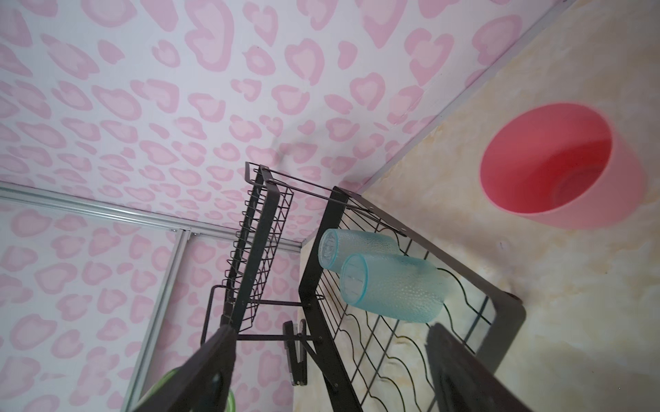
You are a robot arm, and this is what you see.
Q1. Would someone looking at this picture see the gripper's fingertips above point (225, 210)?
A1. no

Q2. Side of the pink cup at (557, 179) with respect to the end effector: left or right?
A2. right

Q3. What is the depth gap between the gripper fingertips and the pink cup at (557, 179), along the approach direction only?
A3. 0.148 metres

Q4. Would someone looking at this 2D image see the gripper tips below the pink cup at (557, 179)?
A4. yes

